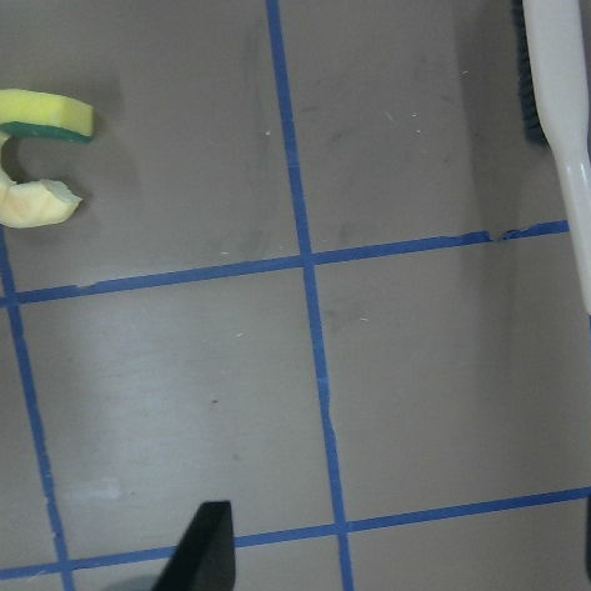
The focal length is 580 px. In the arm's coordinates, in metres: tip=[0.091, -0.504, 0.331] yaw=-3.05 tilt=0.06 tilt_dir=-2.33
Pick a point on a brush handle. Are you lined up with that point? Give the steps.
Brush handle: pixel (552, 21)
Where the gripper would land: (362, 345)
Error right in the image ≈ 0.139 m
Error up in the image ≈ 0.238 m
Image right, in the arm's axes = (cos(yaw), sin(yaw)) = (cos(-3.05), sin(-3.05)) = (-0.996, -0.091)
Image up, in the arm's axes = (-sin(yaw), cos(yaw)) = (0.091, -0.996)
Move = error right · image right + error up · image up = 0.139 · (-0.996, -0.091) + 0.238 · (0.091, -0.996) = (-0.117, -0.250) m
Goal = tip + move = (0.091, -0.504) + (-0.117, -0.250) = (-0.026, -0.754) m
Length of the move = √((-0.117)² + (-0.250)²) = 0.276 m
Lined up (within 0.02 m)? 0.276 ≥ 0.02, so no
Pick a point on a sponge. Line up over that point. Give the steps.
Sponge: pixel (25, 113)
Where the gripper would land: (362, 345)
Error right in the image ≈ -0.236 m
Error up in the image ≈ 0.182 m
Image right, in the arm's axes = (cos(yaw), sin(yaw)) = (cos(-3.05), sin(-3.05)) = (-0.996, -0.091)
Image up, in the arm's axes = (-sin(yaw), cos(yaw)) = (0.091, -0.996)
Move = error right · image right + error up · image up = -0.236 · (-0.996, -0.091) + 0.182 · (0.091, -0.996) = (0.252, -0.160) m
Goal = tip + move = (0.091, -0.504) + (0.252, -0.160) = (0.343, -0.664) m
Length of the move = √(0.252² + (-0.160)²) = 0.299 m
Lined up already (within 0.02 m)? 0.299 ≥ 0.02, so no
